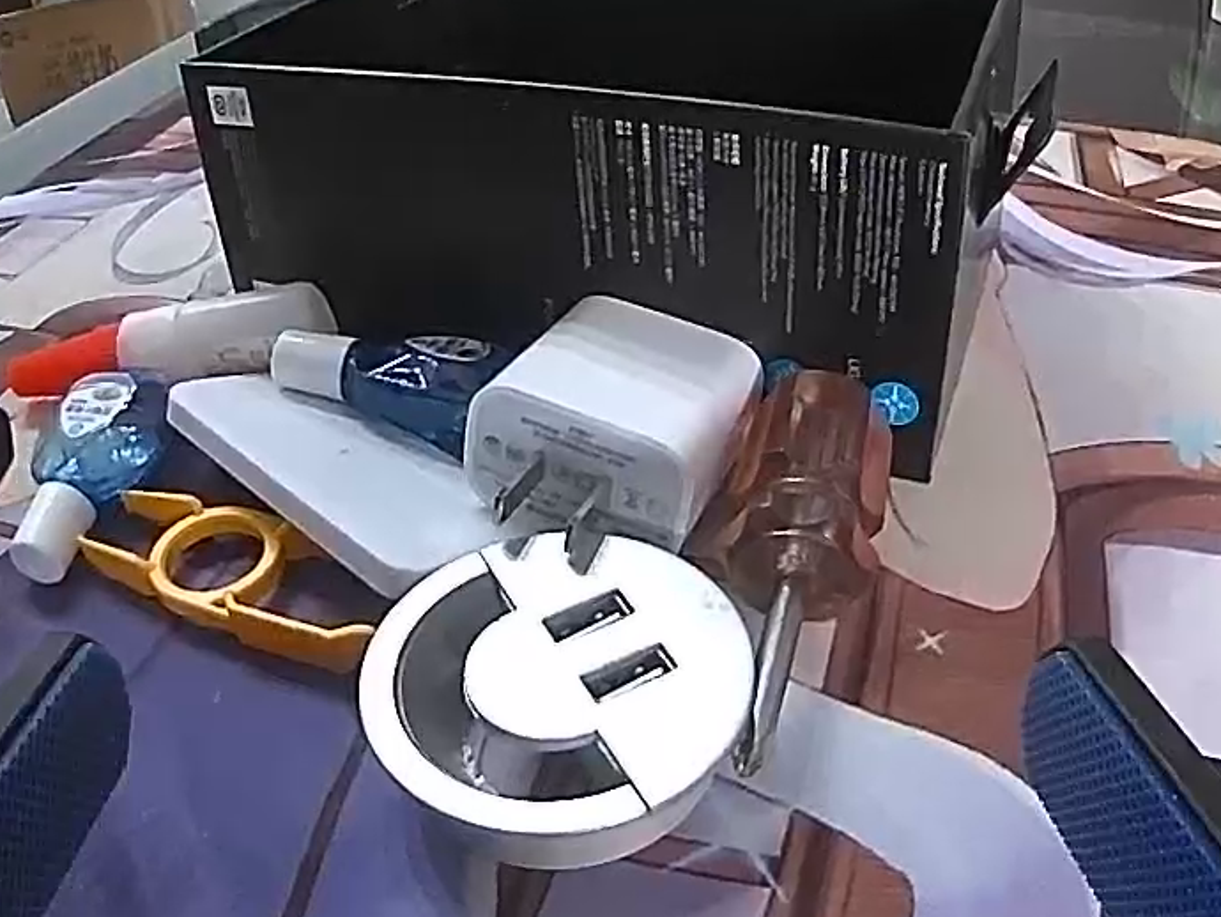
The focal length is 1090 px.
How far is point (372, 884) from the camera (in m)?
0.145
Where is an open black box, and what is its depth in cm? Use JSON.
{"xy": [616, 161], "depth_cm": 20.1}
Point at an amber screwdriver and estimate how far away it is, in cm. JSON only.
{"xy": [793, 519], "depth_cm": 17.3}
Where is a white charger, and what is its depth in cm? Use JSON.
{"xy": [616, 418], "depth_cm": 18.1}
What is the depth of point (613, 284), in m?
0.216
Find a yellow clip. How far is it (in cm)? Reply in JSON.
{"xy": [218, 563], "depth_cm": 20.4}
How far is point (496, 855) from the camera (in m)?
0.142
